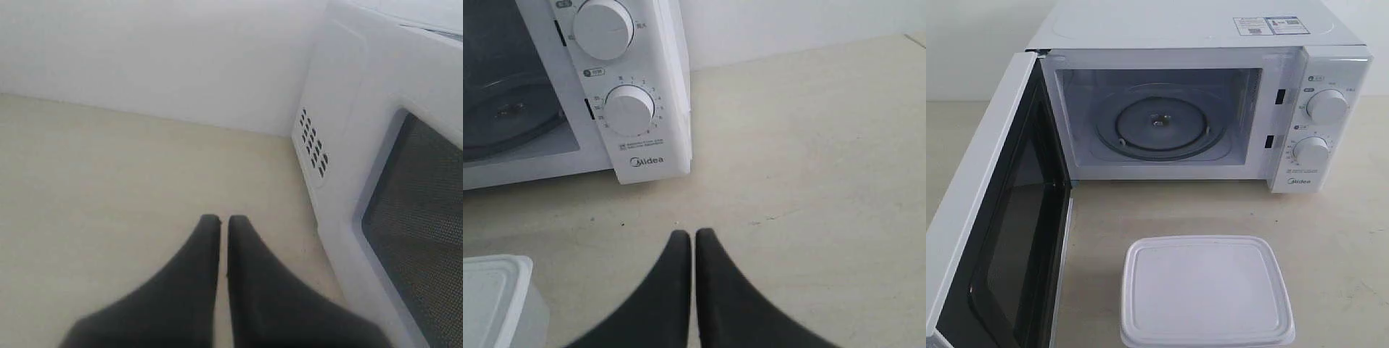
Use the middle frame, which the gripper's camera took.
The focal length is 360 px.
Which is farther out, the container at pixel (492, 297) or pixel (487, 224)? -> pixel (487, 224)
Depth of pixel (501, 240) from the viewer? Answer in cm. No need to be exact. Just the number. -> 38
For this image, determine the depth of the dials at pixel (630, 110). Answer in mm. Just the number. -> 323
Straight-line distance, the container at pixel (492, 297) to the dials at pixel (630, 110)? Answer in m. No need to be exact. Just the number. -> 0.18
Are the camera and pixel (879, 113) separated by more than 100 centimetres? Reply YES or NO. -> NO.
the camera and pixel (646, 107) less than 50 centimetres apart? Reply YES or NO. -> YES.
